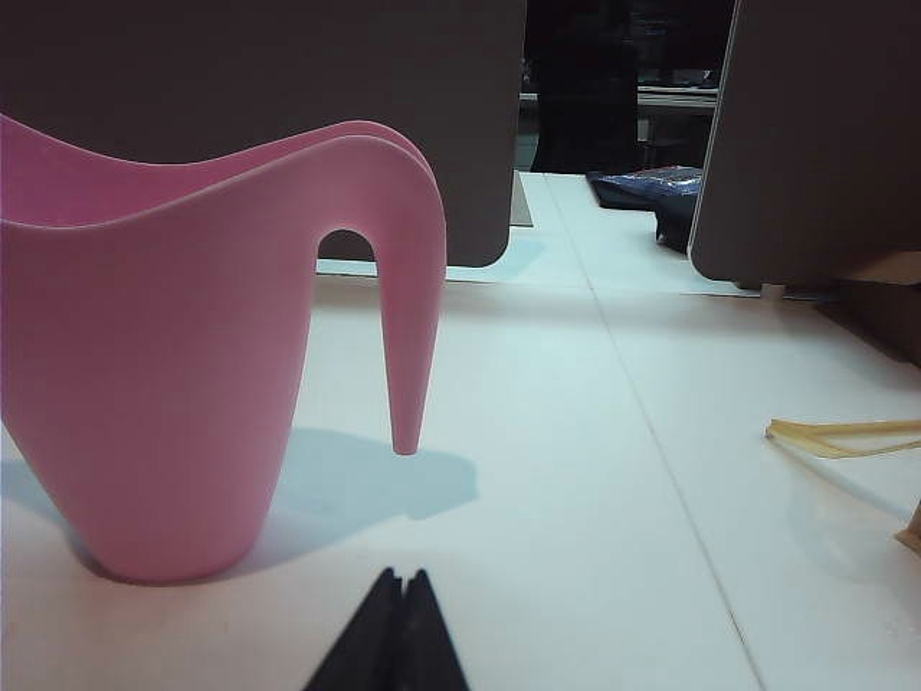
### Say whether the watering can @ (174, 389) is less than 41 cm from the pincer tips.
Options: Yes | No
Yes

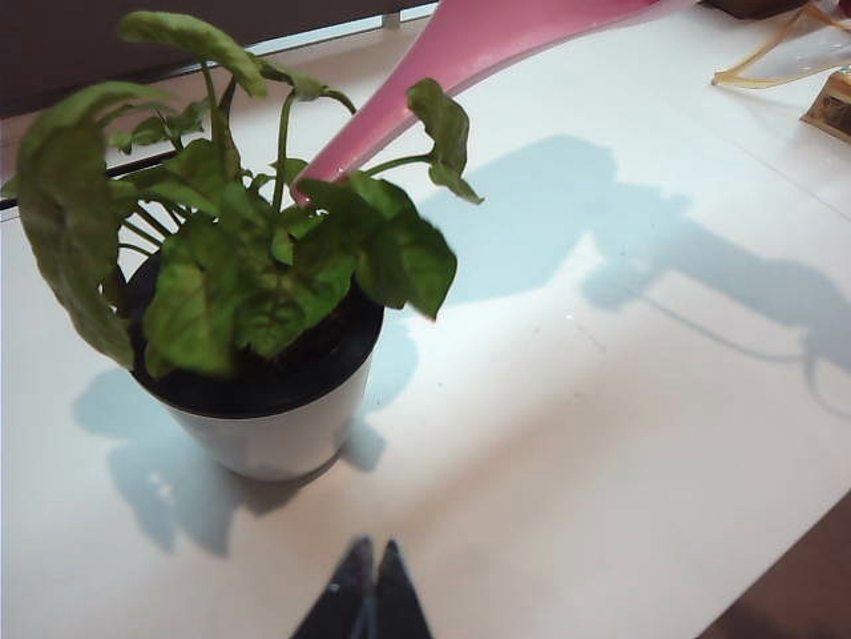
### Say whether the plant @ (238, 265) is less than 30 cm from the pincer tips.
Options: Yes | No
Yes

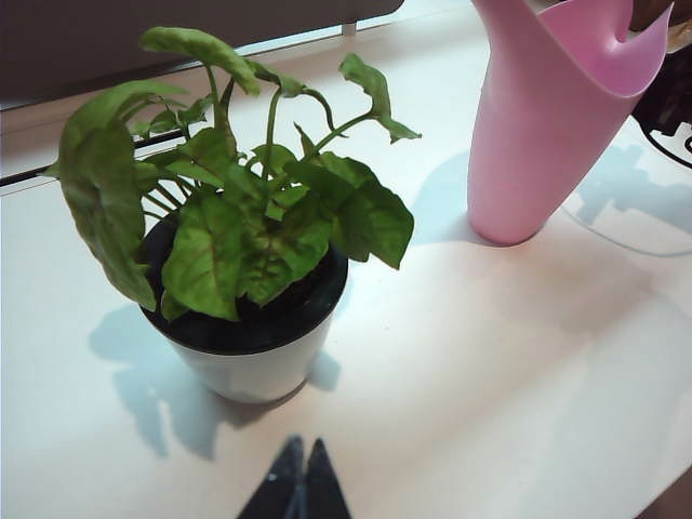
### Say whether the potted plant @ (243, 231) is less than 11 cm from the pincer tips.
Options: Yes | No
No

